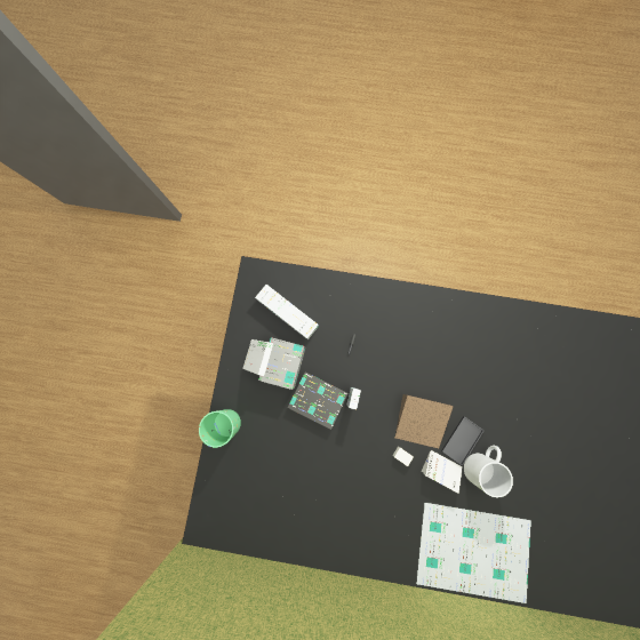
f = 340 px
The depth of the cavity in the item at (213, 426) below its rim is 0.101 metres.
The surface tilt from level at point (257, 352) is 54 deg.
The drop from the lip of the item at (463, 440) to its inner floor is 0.008 metres.
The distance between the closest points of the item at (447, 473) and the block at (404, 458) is 0.044 metres.
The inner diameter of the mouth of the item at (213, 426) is 0.085 metres.
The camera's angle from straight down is 9 deg.
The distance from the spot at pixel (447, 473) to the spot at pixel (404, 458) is 0.126 metres.
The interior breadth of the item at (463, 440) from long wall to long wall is 0.062 metres.
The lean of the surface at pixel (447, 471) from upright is 57 deg.
